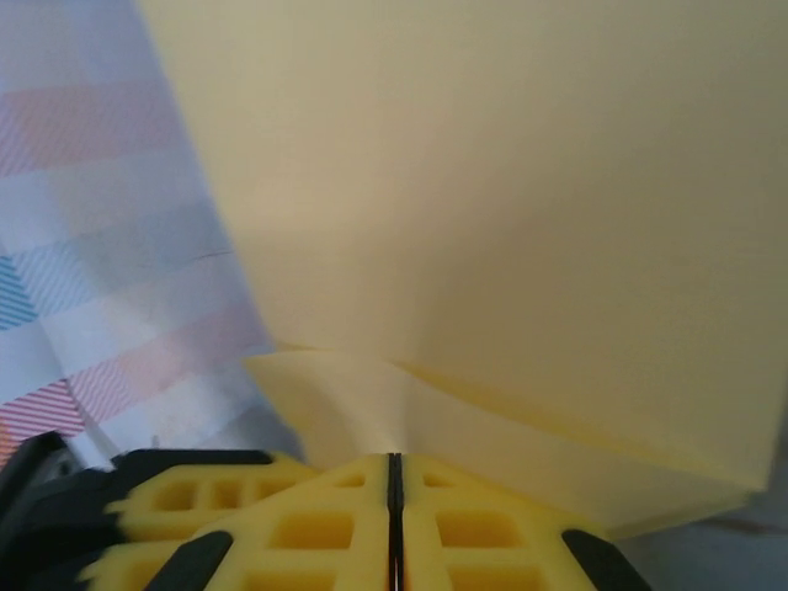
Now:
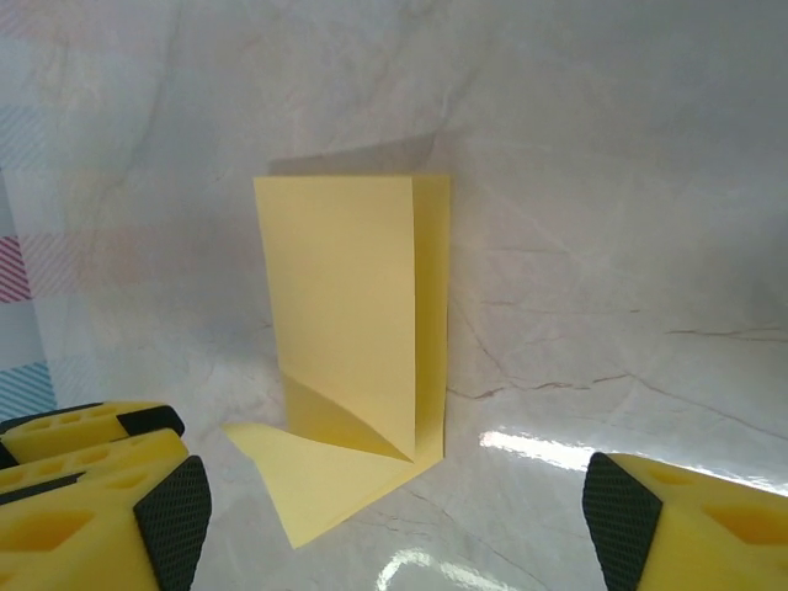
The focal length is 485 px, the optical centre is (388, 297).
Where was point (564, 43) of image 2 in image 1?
out of view
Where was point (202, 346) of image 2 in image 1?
[133, 269]
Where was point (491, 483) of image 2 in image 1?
out of view
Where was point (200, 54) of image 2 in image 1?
out of view
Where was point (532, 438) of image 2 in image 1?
out of view
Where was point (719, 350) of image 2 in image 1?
out of view
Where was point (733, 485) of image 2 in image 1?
on the gripper
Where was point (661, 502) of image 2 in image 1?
on the gripper
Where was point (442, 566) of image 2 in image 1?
out of view
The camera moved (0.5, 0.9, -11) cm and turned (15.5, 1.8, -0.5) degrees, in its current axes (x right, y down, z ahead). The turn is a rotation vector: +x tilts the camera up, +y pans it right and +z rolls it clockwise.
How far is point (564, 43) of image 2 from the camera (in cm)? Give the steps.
Match in image 1: out of view, so can't triangulate
Depth by eye ≈ 12.3 cm
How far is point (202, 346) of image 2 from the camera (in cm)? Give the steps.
Match in image 1: (133, 269)
Lens distortion: small
Without the rotation = (133, 269) rotated by (-15.5, -1.8, 0.5) degrees = (107, 400)
Disparity in x = 107 - 202 = -95 px
Pixels from centre = 107 - 388 = -281 px
Depth = (focal length · move right - pixels from centre · move ahead) / disparity = (485 · 0.5 - (-281) · (-11)) / (-95) = (242.5 - 3091) / (-95) = -2848.5 / (-95) = 30.0 cm
